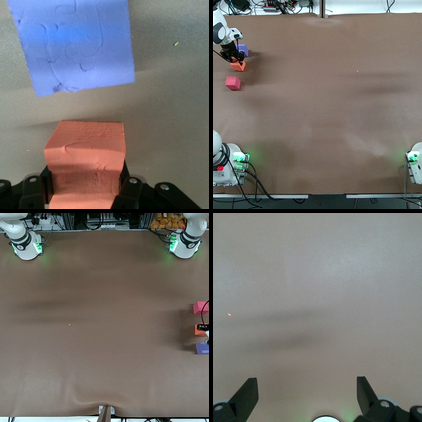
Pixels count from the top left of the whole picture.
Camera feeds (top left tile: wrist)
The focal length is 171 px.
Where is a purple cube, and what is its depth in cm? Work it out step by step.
Location: (73, 43)
Endpoints: (22, 48), (130, 37)
Span in the image = √((130 − 22)² + (48 − 37)²) = 109 px
Actual span ≈ 5.9 cm
Depth = focal length × actual span / span in the image = 171 × 5.9 / 109 = 9.3 cm
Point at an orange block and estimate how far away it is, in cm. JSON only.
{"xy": [87, 148], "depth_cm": 12.3}
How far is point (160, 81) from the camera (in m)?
0.161
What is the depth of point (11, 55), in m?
0.151
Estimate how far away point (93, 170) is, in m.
0.126
